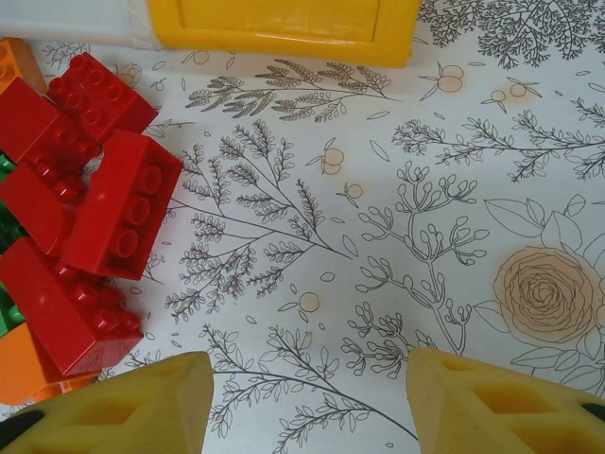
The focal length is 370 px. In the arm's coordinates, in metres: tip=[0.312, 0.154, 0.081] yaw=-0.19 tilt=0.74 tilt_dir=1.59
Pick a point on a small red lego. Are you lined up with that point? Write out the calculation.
Small red lego: pixel (123, 208)
Going straight down, the gripper lands at: (338, 352)
Error right in the picture ≈ -0.088 m
Error up in the picture ≈ 0.061 m
Picture right, in the arm's axes = (cos(yaw), sin(yaw)) = (cos(-0.19), sin(-0.19)) = (0.982, -0.189)
Picture up, in the arm's axes = (-sin(yaw), cos(yaw)) = (0.189, 0.982)
Move = error right × picture right + error up × picture up = -0.088 × (0.982, -0.189) + 0.061 × (0.189, 0.982) = (-0.075, 0.077) m
New position = tip + move = (0.312, 0.154) + (-0.075, 0.077) = (0.237, 0.231) m
Distance to move = √((-0.075)² + 0.077²) = 0.107 m
Lined up (within 0.02 m)? 0.107 ≥ 0.02, so no
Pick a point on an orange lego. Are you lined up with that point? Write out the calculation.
Orange lego: pixel (17, 61)
Going straight down, the gripper lands at: (338, 352)
Error right in the picture ≈ -0.173 m
Error up in the picture ≈ 0.157 m
Picture right, in the arm's axes = (cos(yaw), sin(yaw)) = (cos(-0.19), sin(-0.19)) = (0.982, -0.189)
Picture up, in the arm's axes = (-sin(yaw), cos(yaw)) = (0.189, 0.982)
Move = error right × picture right + error up × picture up = -0.173 × (0.982, -0.189) + 0.157 × (0.189, 0.982) = (-0.140, 0.187) m
New position = tip + move = (0.312, 0.154) + (-0.140, 0.187) = (0.172, 0.341) m
Distance to move = √((-0.140)² + 0.187²) = 0.234 m
Lined up (within 0.02 m)? 0.234 ≥ 0.02, so no
